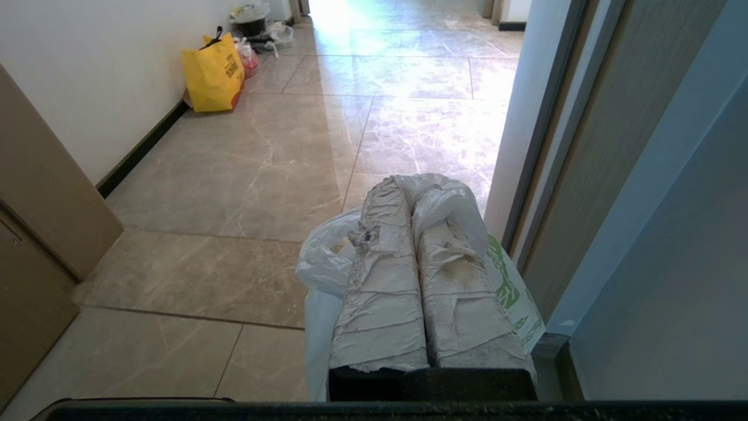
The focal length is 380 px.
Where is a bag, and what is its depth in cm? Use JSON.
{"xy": [211, 63], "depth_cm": 142.6}
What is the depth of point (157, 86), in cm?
142.2
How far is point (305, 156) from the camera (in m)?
1.326
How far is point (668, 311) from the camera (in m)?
0.499
